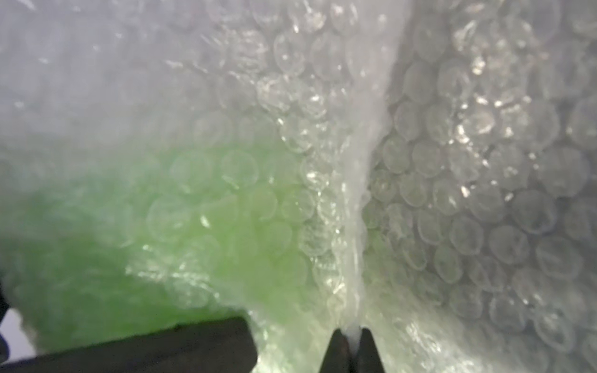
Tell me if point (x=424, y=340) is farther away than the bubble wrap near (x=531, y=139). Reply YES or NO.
YES
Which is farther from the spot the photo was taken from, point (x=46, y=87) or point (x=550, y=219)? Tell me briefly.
Point (x=46, y=87) is farther.
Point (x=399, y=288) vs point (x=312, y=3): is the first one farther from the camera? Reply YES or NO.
YES
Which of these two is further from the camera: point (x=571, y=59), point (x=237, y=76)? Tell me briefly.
Point (x=237, y=76) is the more distant one.
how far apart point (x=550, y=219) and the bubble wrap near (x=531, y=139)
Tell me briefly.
It's about 2 cm.
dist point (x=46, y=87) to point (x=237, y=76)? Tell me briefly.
Around 5 cm.
